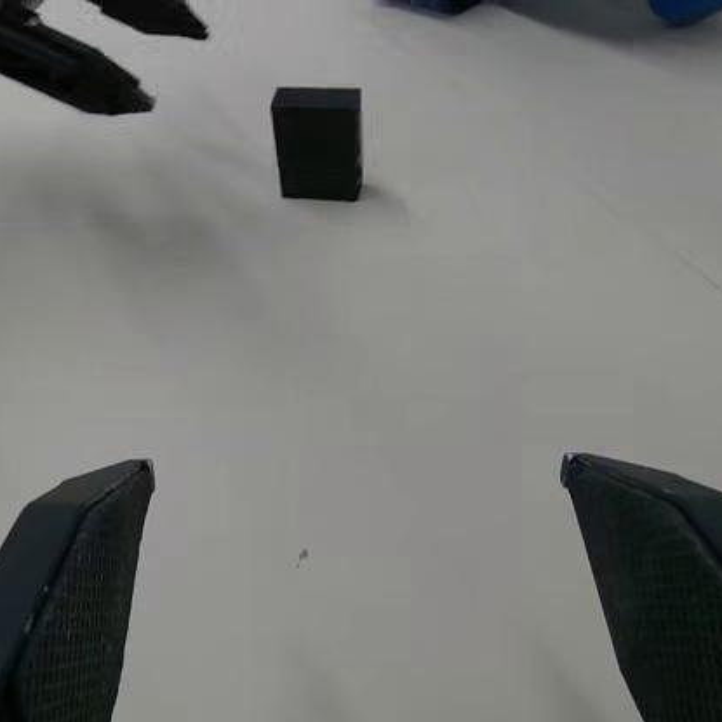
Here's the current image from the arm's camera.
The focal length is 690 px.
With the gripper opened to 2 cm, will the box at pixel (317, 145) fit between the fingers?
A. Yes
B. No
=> B.
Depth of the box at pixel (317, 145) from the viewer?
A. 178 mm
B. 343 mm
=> B.
